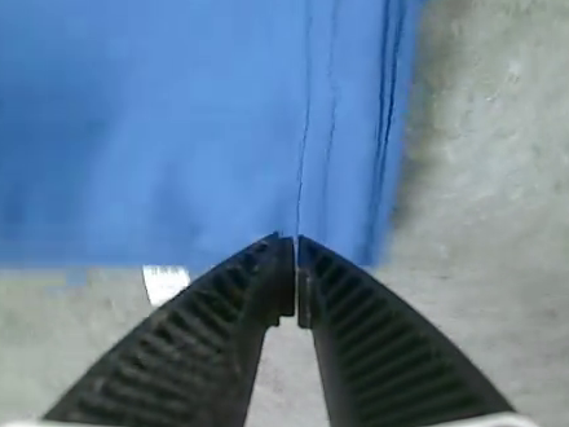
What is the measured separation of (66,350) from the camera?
0.727 feet

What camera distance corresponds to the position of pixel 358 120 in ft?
0.529

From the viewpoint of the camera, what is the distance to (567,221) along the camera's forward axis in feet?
0.581

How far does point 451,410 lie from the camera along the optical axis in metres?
0.085

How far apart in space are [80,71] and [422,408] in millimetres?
132

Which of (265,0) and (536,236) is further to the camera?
(536,236)

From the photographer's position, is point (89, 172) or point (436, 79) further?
point (89, 172)

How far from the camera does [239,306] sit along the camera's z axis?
0.110 meters

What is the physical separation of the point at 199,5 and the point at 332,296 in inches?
3.43

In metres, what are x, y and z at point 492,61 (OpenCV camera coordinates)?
(0.057, -0.042, 0.156)

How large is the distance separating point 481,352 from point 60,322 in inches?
5.80

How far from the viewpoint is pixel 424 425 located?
8.3 centimetres

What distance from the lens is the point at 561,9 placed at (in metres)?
0.148

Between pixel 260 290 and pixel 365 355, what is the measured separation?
27 mm

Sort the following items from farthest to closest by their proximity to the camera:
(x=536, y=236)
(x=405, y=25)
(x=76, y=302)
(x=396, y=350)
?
(x=76, y=302) > (x=536, y=236) > (x=405, y=25) > (x=396, y=350)

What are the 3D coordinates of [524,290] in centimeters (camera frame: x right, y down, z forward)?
(7.9, 2.5, 19.0)

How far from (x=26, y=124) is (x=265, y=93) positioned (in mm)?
74

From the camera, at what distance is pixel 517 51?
154 mm

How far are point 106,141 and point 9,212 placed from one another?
0.046 metres

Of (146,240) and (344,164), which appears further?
(146,240)

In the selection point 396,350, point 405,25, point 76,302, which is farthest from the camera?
point 76,302

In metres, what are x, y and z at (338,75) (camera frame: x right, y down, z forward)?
(0.014, -0.037, 0.156)

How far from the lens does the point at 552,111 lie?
0.161 m
